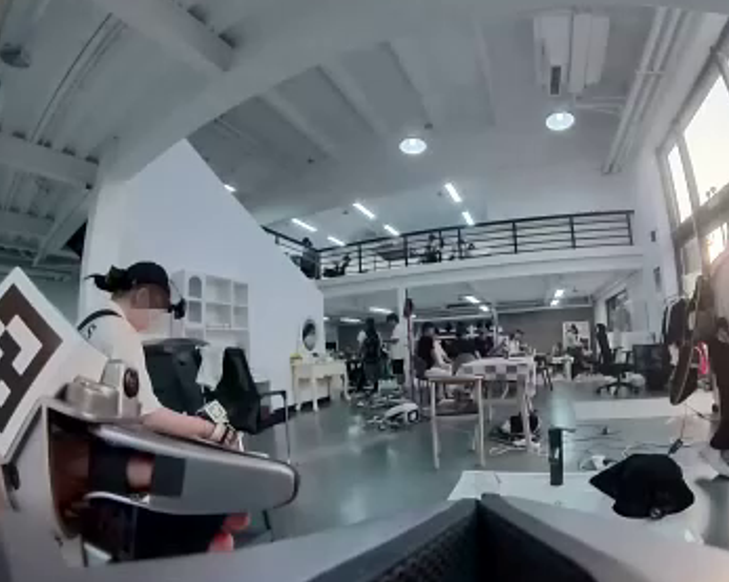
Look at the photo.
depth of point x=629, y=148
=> 15.6 feet
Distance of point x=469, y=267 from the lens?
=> 21.7 feet
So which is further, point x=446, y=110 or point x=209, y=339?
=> Point x=446, y=110
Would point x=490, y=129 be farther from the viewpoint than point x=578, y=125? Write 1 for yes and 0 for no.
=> 1
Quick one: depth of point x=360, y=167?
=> 25.6 feet
